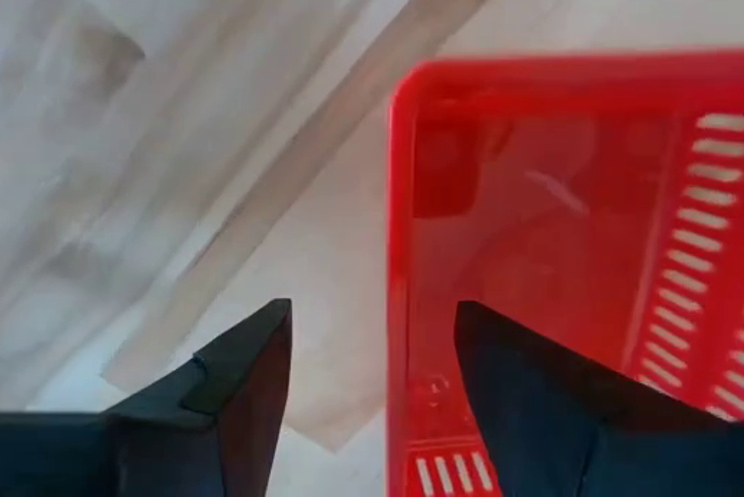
What's the approach distance from the fingertips to the red basket near (593, 173) in cm? Tell me briefly.
Estimated 5.0 centimetres.

Should the end effector go left or right so it's aligned with the red basket near (593, 173)? Tell me briefly.
Confirmed: right.

The red basket near (593, 173) relative to the end effector axis, up/down, as seen from the wrist camera in cm? Answer in a sentence.
Moving 2.5 centimetres up aligns it.

